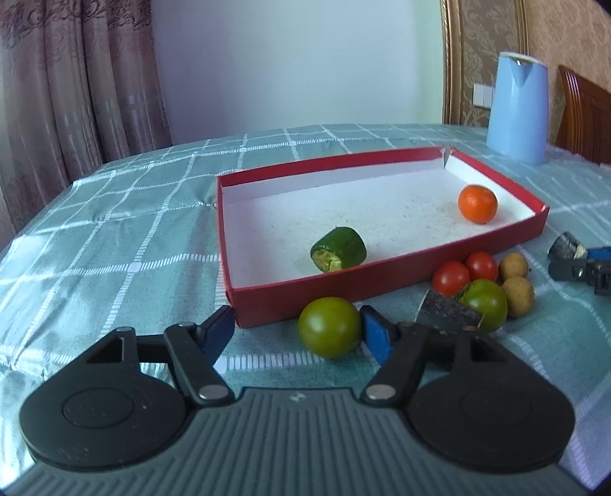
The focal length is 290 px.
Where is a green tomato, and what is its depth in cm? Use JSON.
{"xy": [329, 327], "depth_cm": 12.8}
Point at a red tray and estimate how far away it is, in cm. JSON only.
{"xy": [306, 292], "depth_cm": 15.9}
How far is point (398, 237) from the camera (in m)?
0.239
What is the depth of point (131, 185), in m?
0.409
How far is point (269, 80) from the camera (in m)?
1.044
